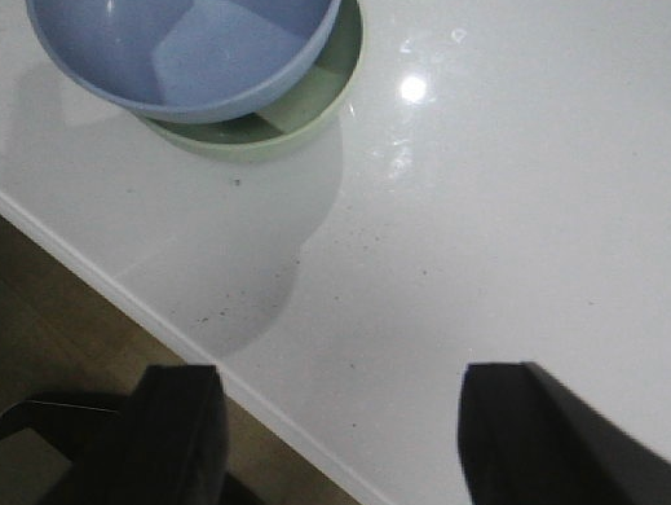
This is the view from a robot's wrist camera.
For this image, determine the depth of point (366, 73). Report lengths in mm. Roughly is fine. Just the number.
409
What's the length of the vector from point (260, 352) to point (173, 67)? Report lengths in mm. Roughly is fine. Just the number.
170
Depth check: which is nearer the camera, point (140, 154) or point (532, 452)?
point (532, 452)
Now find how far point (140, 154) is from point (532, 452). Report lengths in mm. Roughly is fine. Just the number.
337
